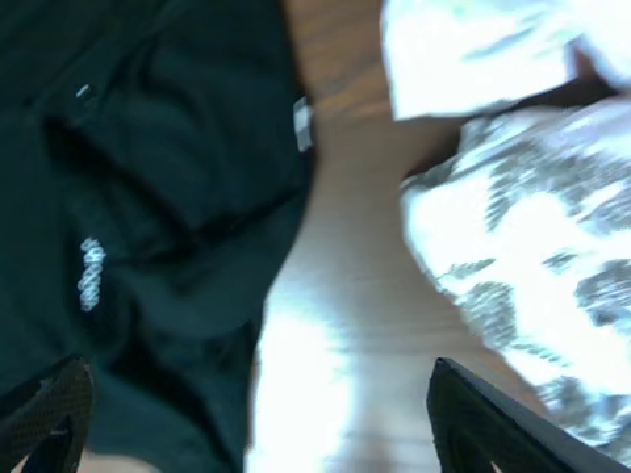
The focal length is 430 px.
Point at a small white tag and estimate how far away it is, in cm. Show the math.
Location: (303, 111)
Endpoints: (303, 97), (303, 151)
Size in the image = 151 - 97 = 54 px
Real size ≈ 3.4 cm
Distance = focal length * real size / size in the image = 430 * 3.4 / 54 = 27.1 cm
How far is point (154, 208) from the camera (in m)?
0.316
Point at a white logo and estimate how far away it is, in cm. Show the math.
Location: (95, 254)
Endpoints: (89, 311), (94, 240)
Size in the image = sqrt((94 - 89)^2 + (311 - 240)^2) = 71 px
Real size ≈ 5.5 cm
Distance = focal length * real size / size in the image = 430 * 5.5 / 71 = 33.3 cm
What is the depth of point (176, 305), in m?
0.318
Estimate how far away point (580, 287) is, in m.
0.225
